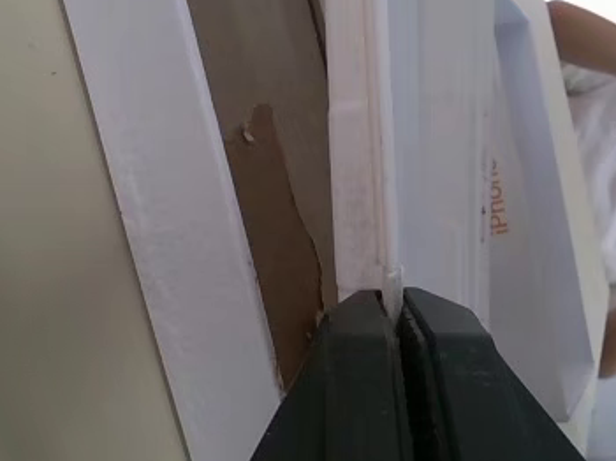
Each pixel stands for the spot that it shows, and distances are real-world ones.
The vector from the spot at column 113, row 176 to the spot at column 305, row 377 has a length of 0.078 m.
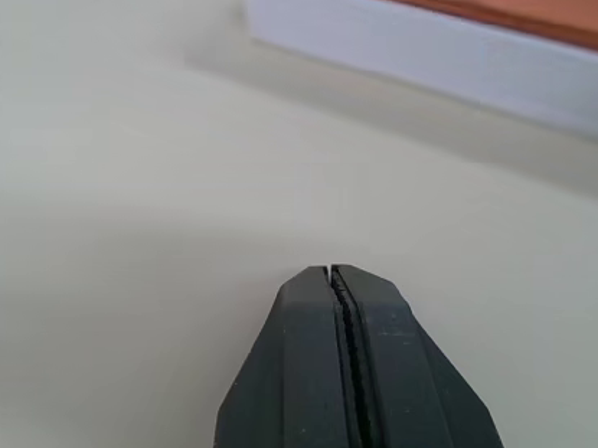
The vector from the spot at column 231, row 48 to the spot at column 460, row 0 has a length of 0.063 m.
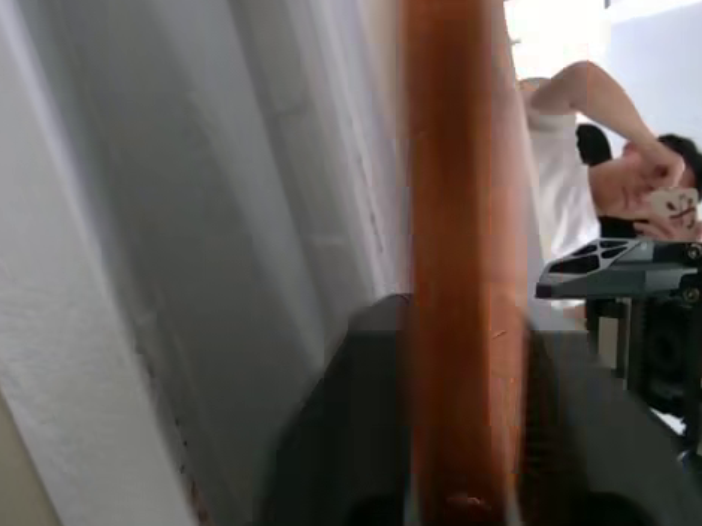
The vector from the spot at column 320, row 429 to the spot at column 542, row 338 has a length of 0.031 m.
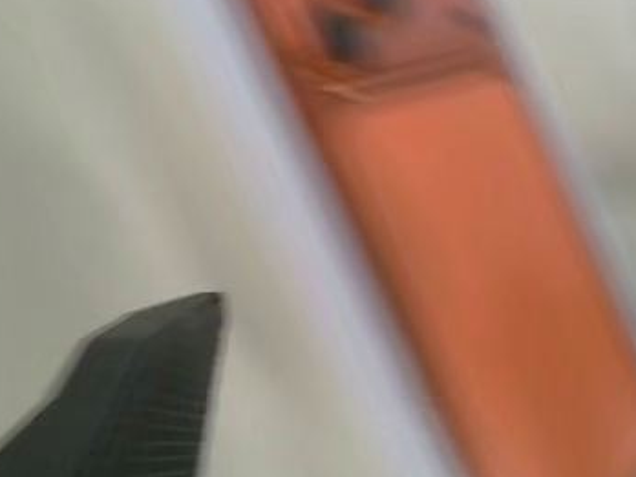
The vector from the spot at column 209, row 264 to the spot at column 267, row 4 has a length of 0.056 m.
